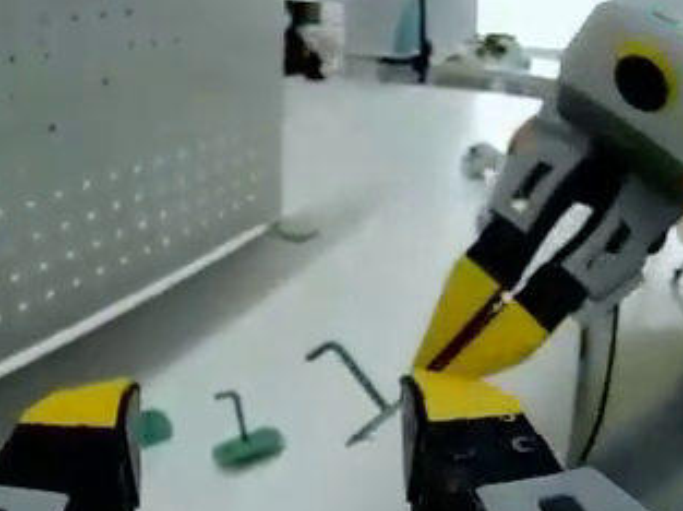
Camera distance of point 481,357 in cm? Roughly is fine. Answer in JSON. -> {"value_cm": 16}
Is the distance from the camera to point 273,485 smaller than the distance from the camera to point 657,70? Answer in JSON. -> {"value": false}
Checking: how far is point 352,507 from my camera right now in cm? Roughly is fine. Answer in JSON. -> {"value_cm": 24}
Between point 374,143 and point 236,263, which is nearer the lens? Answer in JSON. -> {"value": "point 236,263"}
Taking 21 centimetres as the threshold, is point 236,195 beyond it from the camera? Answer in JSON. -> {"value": true}
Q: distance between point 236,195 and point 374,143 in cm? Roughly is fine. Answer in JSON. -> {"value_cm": 52}
